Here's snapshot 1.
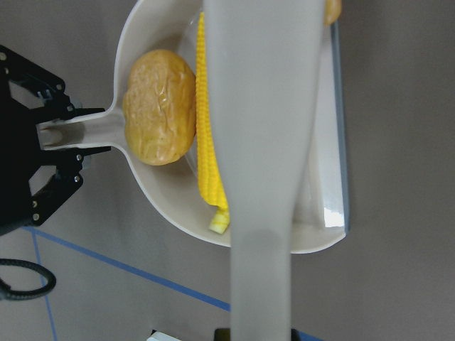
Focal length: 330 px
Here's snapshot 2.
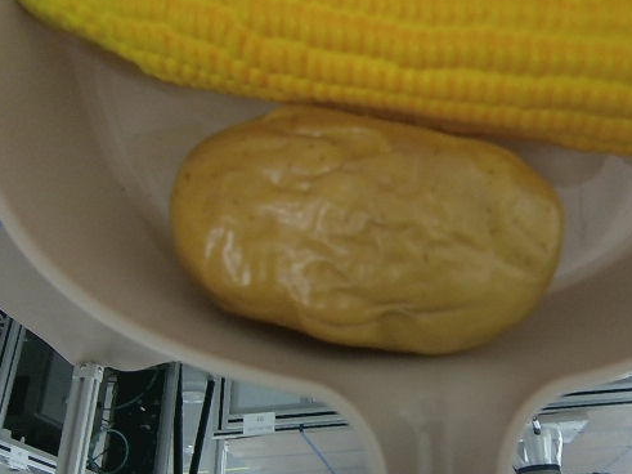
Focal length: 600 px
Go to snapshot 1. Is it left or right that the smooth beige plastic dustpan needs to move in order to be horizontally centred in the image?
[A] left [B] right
B

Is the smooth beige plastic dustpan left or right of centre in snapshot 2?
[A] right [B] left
A

